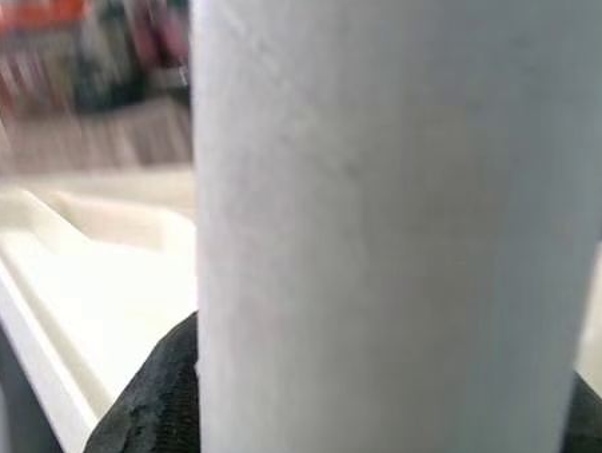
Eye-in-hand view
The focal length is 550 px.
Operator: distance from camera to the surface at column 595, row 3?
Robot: approximately 0.051 m
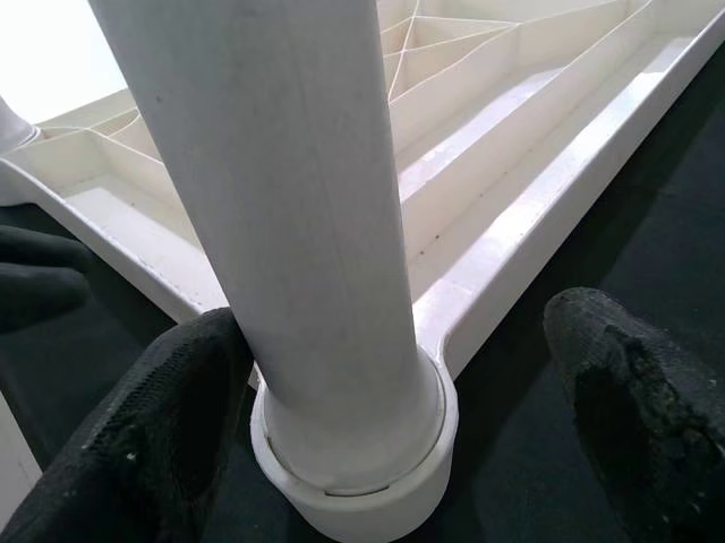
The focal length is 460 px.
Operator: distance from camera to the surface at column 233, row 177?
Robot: approximately 0.062 m
